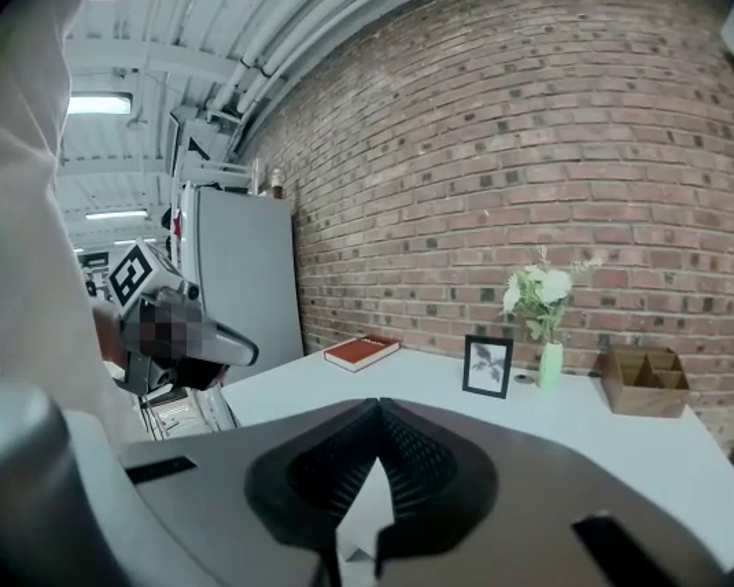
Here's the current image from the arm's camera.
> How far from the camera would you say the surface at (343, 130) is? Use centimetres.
Roughly 89.1 cm.
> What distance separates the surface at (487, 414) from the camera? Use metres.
Roughly 0.366 m.
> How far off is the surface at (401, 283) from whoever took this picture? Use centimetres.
Roughly 78.7 cm.
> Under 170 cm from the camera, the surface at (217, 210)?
Yes.
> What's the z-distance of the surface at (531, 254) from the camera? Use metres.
Roughly 0.484 m.
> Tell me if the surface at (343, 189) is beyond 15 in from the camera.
Yes.
